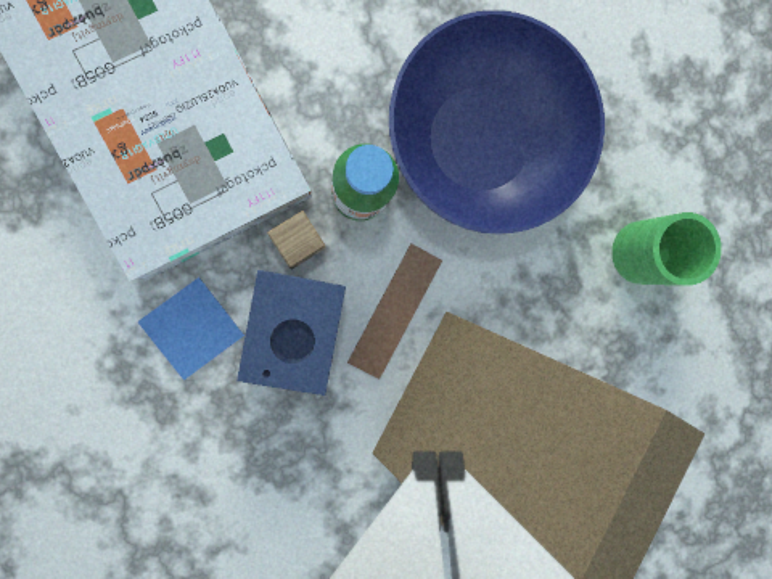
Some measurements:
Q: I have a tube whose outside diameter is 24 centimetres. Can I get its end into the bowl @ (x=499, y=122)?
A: no
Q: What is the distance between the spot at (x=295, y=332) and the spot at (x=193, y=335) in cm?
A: ~9 centimetres
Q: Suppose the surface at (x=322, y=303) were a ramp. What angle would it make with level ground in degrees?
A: ~0°
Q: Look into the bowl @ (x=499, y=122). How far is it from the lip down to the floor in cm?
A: ~5 centimetres
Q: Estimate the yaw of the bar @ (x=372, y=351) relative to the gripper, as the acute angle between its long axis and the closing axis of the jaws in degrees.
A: ~62°
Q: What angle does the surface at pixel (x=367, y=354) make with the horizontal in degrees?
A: ~0°
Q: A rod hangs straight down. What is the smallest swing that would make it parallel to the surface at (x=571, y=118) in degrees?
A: ~36°
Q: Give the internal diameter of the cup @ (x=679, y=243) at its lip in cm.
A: ~5 centimetres
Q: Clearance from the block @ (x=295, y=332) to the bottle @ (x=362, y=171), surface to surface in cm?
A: ~5 centimetres
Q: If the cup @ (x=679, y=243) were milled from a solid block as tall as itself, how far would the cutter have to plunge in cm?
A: ~6 centimetres
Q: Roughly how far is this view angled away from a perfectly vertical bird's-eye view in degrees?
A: ~6°
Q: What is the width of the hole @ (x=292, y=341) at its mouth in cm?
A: ~3 centimetres
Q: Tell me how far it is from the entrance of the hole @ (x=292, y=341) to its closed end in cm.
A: ~2 centimetres
